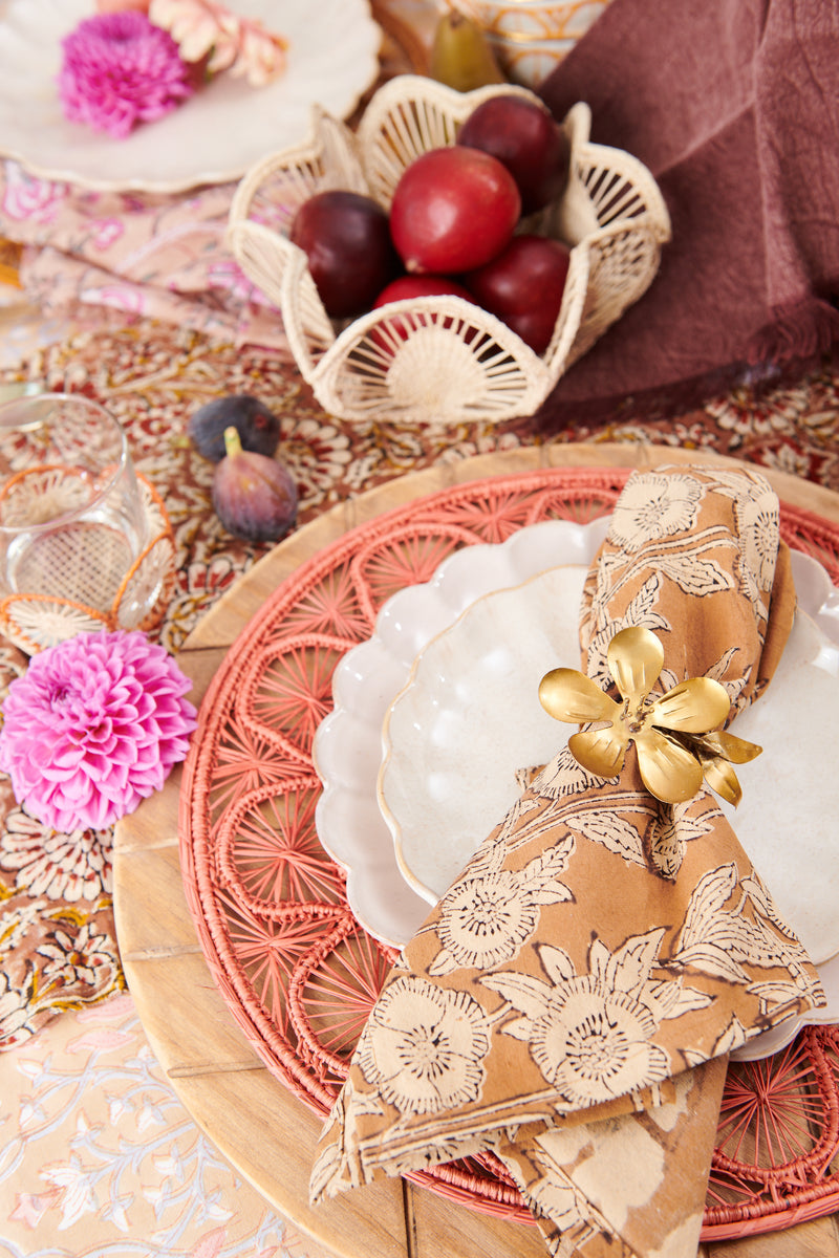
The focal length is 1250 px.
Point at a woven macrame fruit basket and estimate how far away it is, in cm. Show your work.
Position in the image: (443, 327)
Endpoints: (239, 263), (654, 266)
Size in the image = sqrt((654 - 239)**2 + (266 - 263)**2) = 415 px
True size ~ 22.5 cm
Depth = focal length * true size / size in the image = 1250 * 22.5 / 415 = 67.8 cm
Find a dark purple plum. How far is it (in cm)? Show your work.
Position in the image: (345, 250)
Endpoints: (328, 191), (363, 310)
Size in the image = sqrt((363 - 328)**2 + (310 - 191)**2) = 124 px
True size ~ 6.7 cm
Depth = focal length * true size / size in the image = 1250 * 6.7 / 124 = 67.5 cm
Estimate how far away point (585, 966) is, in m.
0.41
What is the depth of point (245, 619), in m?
0.59
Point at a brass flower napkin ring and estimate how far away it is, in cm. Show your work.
Position in the image: (649, 721)
Endpoints: (551, 671), (739, 788)
Size in the image = sqrt((739 - 551)**2 + (788 - 671)**2) = 221 px
True size ~ 7.8 cm
Depth = focal length * true size / size in the image = 1250 * 7.8 / 221 = 44.1 cm
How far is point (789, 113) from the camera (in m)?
0.65
